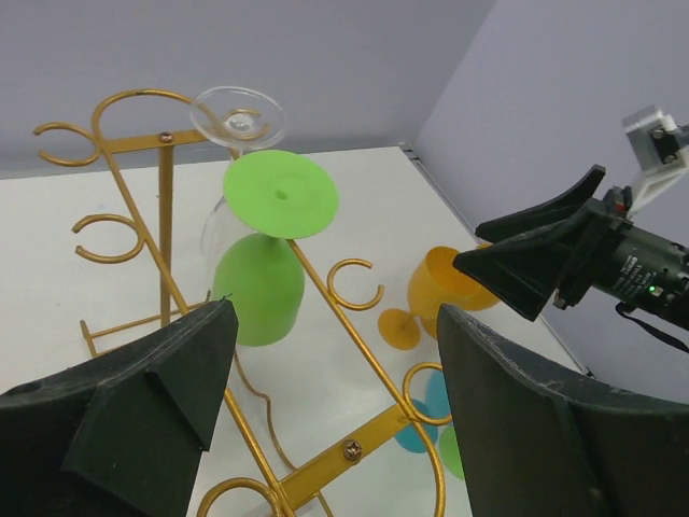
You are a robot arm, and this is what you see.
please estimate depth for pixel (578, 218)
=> Around 28.6 centimetres
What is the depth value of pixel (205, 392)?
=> Around 11.9 centimetres
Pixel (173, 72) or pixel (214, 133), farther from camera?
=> Pixel (173, 72)
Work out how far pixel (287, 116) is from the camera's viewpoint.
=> Around 81.0 centimetres
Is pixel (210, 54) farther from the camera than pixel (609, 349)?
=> No
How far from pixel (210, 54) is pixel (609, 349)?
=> Around 86.4 centimetres
